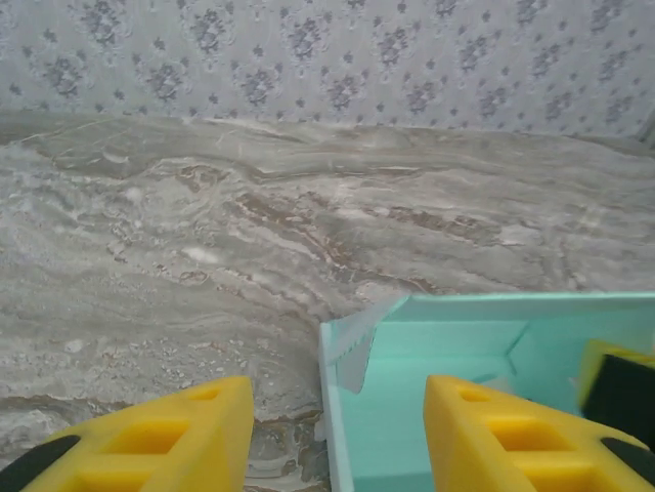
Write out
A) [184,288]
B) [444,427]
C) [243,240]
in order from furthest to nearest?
[243,240], [184,288], [444,427]

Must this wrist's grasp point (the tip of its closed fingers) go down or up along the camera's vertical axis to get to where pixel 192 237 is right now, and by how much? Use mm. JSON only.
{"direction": "up", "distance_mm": 43}

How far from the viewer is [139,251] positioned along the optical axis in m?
0.34

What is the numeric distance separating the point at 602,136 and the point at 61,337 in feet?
2.51

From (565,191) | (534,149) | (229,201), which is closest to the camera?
(229,201)

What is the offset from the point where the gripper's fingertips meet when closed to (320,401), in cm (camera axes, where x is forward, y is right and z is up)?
(17.2, -0.9, -6.7)

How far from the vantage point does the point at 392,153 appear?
51.6 cm

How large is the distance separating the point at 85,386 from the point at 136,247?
12.7 cm

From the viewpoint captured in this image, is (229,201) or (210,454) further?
(229,201)

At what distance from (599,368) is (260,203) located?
31.1cm

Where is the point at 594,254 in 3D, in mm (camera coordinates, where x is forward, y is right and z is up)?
(417, 274, -8)

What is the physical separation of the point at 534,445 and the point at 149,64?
55.4 centimetres

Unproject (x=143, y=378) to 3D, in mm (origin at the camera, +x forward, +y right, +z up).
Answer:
(260, -123, -86)

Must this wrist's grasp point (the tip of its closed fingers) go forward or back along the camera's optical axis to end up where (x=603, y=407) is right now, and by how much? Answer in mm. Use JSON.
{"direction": "forward", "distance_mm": 101}

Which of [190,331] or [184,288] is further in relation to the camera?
[184,288]

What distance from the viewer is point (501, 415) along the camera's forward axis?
0.07 metres

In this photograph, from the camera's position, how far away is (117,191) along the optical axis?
1.288 feet

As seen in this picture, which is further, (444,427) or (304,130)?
(304,130)

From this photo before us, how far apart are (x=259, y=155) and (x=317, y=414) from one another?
313mm

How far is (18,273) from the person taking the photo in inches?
12.07

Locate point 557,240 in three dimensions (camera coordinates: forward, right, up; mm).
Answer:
(427, 240, 7)

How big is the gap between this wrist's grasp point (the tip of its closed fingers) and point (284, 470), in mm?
169

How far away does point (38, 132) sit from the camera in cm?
44.8

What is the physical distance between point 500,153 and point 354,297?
35.7 centimetres

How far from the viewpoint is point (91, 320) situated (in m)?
0.29

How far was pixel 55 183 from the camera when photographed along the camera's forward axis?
1.274 feet

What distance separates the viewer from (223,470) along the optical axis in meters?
0.07
